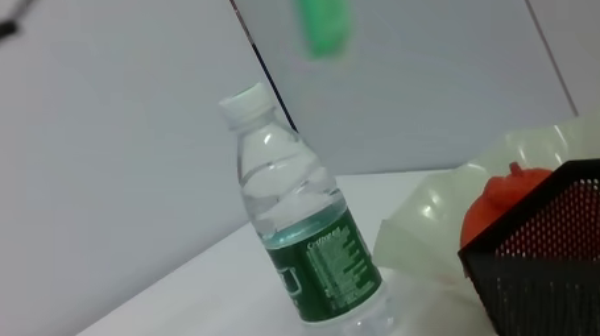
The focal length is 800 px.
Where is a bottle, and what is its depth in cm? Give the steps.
Pixel: (296, 203)
Opposite edges: (262, 238), (343, 200)
Span in the image = sqrt((343 - 262)**2 + (238 - 200)**2) = 89 px
True span ~ 5.7 cm
Depth = focal length * true span / span in the image = 800 * 5.7 / 89 = 51.2 cm
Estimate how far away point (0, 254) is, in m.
0.825
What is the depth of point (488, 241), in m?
0.306
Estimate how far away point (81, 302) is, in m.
0.858
